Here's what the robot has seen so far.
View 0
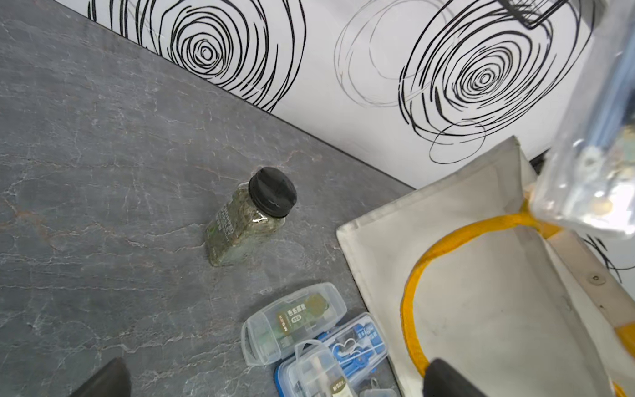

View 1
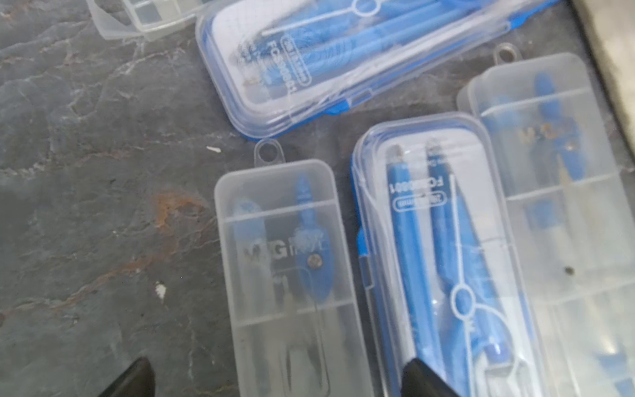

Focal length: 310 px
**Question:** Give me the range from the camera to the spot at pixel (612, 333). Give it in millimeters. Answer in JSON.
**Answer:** {"answer_mm": 123}

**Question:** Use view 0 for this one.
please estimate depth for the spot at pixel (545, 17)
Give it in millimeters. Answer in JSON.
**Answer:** {"answer_mm": 328}

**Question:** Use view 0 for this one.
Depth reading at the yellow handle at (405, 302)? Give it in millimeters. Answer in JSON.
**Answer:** {"answer_mm": 372}

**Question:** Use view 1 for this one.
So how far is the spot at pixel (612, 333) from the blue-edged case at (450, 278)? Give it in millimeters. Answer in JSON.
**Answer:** {"answer_mm": 64}

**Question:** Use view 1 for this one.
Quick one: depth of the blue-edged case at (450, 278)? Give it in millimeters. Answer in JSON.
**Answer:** {"answer_mm": 109}

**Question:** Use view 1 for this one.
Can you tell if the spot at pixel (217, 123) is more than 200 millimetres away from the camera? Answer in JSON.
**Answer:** {"answer": false}

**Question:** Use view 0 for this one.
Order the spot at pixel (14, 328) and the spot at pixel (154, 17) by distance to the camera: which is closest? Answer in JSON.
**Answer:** {"answer": "spot at pixel (14, 328)"}

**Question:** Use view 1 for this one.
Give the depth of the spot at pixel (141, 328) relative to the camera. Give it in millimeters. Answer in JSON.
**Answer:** {"answer_mm": 102}

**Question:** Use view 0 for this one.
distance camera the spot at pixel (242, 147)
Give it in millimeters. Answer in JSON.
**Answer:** {"answer_mm": 425}

